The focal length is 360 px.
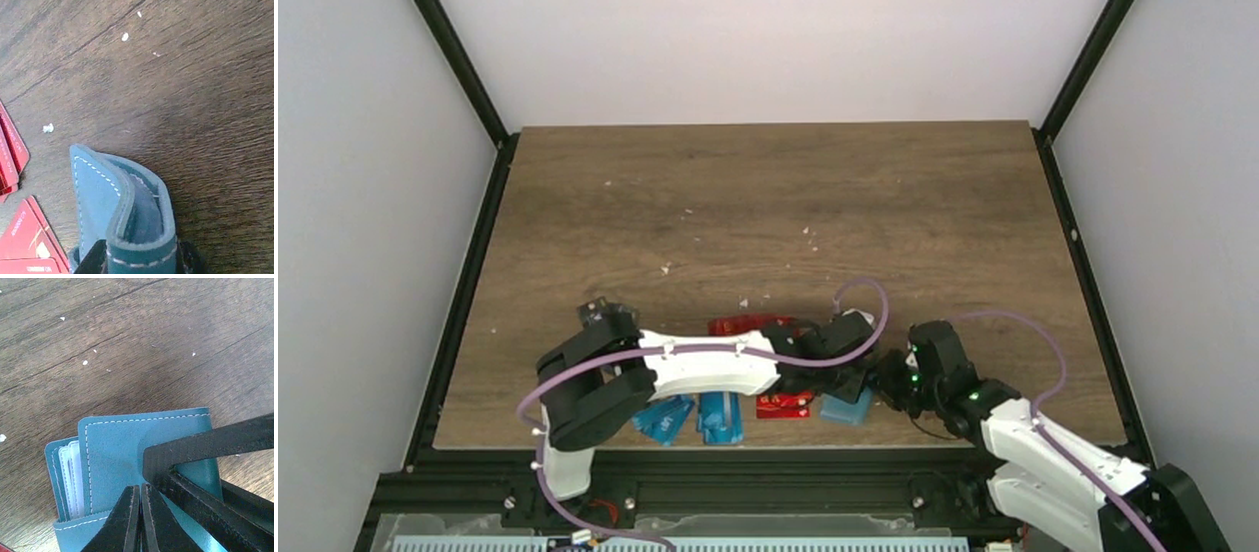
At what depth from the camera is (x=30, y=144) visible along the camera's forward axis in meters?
0.17

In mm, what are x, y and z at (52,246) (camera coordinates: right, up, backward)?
(-41, -53, -174)

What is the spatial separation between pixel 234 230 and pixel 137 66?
56mm

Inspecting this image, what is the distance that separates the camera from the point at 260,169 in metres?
0.09

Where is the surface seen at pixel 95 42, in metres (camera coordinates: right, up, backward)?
(-0.014, 0.032, -0.123)

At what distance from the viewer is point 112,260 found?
64 millimetres

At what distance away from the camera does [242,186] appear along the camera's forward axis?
9.6 centimetres

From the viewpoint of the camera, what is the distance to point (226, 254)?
0.343ft

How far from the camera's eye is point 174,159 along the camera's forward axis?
0.11 meters

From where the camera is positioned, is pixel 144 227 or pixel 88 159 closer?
pixel 144 227

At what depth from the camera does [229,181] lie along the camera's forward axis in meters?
0.10

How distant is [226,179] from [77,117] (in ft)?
0.21

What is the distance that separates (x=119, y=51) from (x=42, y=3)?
45 mm

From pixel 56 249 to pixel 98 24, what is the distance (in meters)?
0.11

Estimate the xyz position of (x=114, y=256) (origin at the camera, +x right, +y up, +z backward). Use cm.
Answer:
(-0.4, -2.1, -6.3)

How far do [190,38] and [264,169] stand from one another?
40 millimetres

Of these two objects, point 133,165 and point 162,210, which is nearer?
point 162,210

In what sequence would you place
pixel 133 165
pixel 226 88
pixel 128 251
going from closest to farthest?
pixel 128 251 → pixel 226 88 → pixel 133 165

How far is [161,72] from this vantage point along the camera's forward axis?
10.6cm

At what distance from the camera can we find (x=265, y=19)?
82 millimetres

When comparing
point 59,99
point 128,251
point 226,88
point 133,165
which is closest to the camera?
point 128,251

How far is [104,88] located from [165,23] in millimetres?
34

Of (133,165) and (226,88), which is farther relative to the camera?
(133,165)
